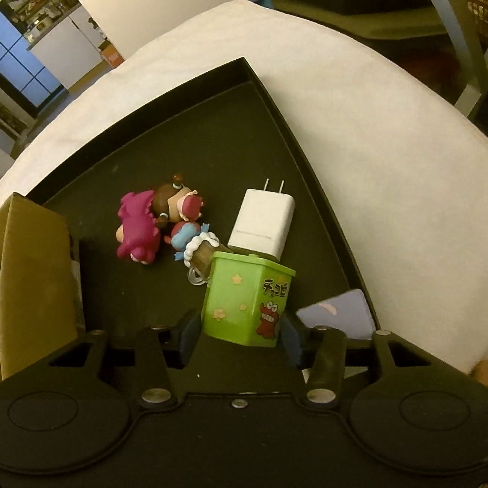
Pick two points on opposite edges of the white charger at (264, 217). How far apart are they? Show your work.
True size ≈ 3.7 cm
Edge pixels: (239, 210), (289, 225)
Apparent size = √((289 − 239)² + (225 − 210)²) = 52 px
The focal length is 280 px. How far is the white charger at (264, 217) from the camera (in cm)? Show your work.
Depth = focal length × true size ÷ apparent size = 280 × 3.7 ÷ 52 = 19.9 cm
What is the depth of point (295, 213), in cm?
20.0
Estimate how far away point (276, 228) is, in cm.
18.4
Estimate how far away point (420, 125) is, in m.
0.182
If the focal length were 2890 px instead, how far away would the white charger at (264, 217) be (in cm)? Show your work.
Depth = focal length × true size ÷ apparent size = 2890 × 3.7 ÷ 52 = 205.6 cm
